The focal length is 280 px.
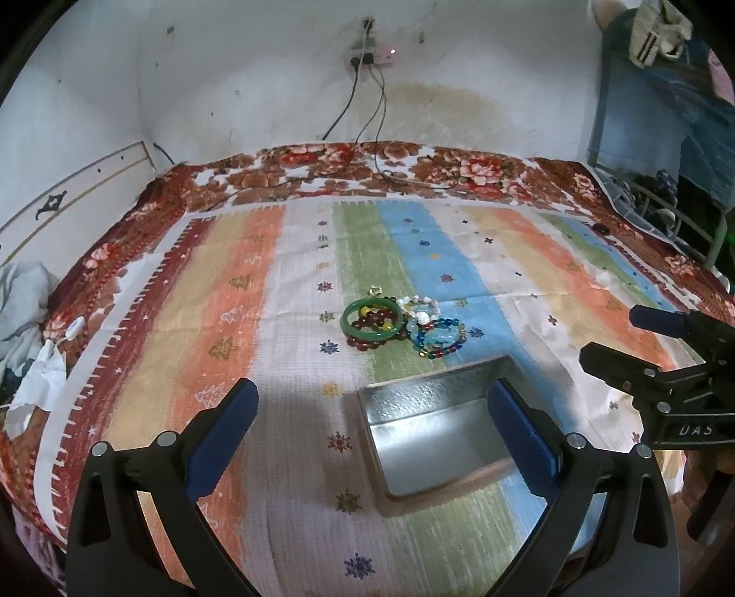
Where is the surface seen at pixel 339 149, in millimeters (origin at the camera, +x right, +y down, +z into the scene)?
(-123, -579, 945)

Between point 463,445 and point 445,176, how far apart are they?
873 millimetres

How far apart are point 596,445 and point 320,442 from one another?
0.959 ft

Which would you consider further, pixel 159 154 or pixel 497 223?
pixel 159 154

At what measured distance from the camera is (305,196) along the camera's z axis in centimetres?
69.3

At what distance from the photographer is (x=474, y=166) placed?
895mm

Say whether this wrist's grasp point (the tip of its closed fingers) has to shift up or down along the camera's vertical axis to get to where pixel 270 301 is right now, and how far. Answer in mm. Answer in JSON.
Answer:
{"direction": "up", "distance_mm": 37}

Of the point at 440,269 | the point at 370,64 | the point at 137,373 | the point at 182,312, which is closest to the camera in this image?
the point at 137,373

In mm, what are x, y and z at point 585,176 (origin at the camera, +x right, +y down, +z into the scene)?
(975, -579, 919)

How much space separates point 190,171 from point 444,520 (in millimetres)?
1184

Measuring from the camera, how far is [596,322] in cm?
36.6

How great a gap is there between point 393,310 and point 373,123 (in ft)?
3.01

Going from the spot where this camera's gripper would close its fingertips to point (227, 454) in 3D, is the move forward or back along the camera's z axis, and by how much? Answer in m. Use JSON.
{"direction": "back", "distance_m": 0.055}

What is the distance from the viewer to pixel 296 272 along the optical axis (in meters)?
0.43

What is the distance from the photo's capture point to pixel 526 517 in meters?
0.16

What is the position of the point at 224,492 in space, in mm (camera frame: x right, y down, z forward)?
(-124, 160, 174)

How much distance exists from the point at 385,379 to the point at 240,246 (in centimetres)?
38.4

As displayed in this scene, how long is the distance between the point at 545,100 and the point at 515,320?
3.995ft

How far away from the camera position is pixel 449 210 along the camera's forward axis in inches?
26.56

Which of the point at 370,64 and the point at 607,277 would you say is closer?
the point at 607,277

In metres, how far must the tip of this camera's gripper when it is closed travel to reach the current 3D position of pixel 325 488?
0.14

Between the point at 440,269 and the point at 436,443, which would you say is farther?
the point at 440,269

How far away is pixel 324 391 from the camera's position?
27.4 centimetres

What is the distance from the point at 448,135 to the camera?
0.99m

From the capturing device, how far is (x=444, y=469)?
21.2 centimetres

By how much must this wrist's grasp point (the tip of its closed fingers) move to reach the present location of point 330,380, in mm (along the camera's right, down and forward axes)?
(-43, 46, 154)

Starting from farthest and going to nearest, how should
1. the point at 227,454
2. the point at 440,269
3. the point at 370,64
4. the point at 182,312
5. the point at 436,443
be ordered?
the point at 370,64
the point at 440,269
the point at 182,312
the point at 436,443
the point at 227,454
